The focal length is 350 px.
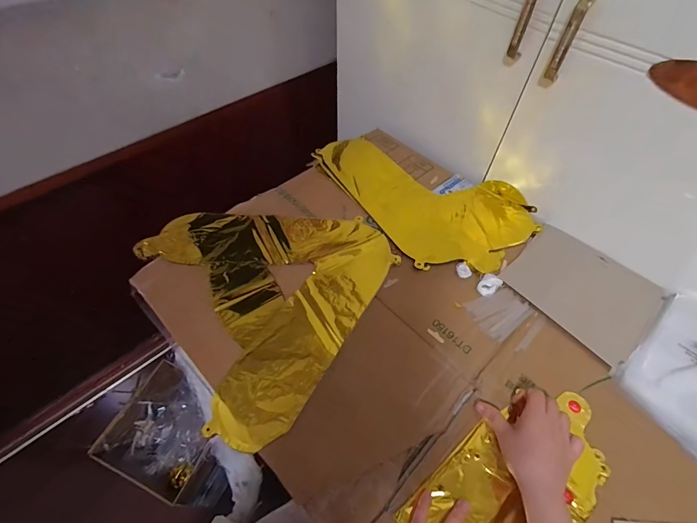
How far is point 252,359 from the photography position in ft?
1.585

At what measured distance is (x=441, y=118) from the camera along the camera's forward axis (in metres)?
0.693

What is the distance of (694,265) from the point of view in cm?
53.3

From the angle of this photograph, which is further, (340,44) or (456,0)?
(340,44)

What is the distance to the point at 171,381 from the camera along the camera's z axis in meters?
0.953

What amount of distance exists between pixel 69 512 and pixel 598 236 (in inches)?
67.46

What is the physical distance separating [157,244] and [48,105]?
25.2cm

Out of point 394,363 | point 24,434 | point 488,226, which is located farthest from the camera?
point 24,434

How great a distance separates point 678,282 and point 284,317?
0.613m

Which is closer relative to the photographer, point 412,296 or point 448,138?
point 412,296

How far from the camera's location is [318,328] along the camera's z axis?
1.656 feet

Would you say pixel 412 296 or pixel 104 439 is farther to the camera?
pixel 104 439

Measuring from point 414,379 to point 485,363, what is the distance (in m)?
0.104

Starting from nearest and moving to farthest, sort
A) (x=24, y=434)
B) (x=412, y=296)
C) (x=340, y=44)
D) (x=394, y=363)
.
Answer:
(x=394, y=363) → (x=412, y=296) → (x=340, y=44) → (x=24, y=434)

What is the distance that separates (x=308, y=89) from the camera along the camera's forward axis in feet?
3.240

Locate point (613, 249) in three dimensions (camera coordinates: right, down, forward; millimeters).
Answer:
(446, -19, 593)

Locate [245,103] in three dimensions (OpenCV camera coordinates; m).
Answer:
(-0.265, -0.402, 0.902)

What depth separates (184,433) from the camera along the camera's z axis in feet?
2.817

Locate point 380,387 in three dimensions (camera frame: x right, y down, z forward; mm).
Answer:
(42, 166, 465)

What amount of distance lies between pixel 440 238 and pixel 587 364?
277 mm

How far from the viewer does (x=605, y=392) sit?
0.467 metres

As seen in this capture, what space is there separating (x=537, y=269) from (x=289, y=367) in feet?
1.578

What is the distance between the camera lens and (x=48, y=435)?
1.201 meters
